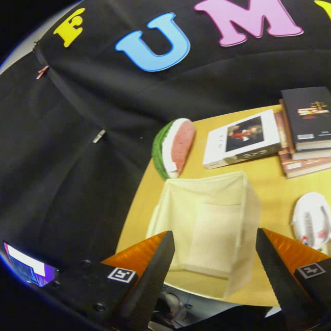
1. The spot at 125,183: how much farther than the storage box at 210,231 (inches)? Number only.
29.0
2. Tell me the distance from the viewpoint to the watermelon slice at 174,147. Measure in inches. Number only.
23.6
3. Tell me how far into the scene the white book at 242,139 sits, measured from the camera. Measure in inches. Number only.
18.3
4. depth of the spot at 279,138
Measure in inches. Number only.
14.1
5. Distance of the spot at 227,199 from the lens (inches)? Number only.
15.6
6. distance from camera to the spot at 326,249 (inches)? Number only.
7.0
